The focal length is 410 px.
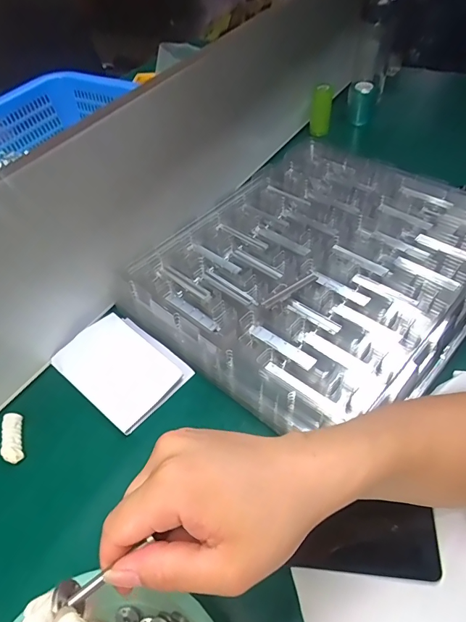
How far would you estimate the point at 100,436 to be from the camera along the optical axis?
445mm

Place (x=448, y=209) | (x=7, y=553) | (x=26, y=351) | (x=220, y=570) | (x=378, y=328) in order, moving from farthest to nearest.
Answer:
(x=448, y=209)
(x=26, y=351)
(x=378, y=328)
(x=7, y=553)
(x=220, y=570)

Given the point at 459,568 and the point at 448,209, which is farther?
the point at 448,209

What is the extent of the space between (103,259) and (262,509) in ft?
1.524

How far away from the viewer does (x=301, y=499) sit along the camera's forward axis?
0.670 feet

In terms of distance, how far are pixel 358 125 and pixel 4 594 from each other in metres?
0.973

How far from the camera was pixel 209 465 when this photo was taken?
196 mm

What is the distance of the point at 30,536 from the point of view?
1.234ft

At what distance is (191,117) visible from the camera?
741mm

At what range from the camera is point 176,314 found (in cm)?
48.1

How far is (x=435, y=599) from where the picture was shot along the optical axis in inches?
12.26

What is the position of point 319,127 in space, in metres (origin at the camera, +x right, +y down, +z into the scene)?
(0.181, -0.378, 0.892)

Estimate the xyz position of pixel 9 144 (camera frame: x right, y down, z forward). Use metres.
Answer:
(-0.431, -0.316, 0.826)

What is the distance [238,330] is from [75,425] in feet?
0.711

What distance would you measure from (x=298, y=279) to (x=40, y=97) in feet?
2.229

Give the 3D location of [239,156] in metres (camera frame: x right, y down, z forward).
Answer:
(0.014, -0.309, 0.864)

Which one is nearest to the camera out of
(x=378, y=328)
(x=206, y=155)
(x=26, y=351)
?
(x=378, y=328)

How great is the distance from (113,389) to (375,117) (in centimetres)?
78.6

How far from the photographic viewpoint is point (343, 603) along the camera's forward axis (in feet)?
1.037

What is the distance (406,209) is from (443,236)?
0.235 ft

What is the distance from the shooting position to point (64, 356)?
523 mm

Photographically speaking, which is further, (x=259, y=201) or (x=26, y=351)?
(x=259, y=201)
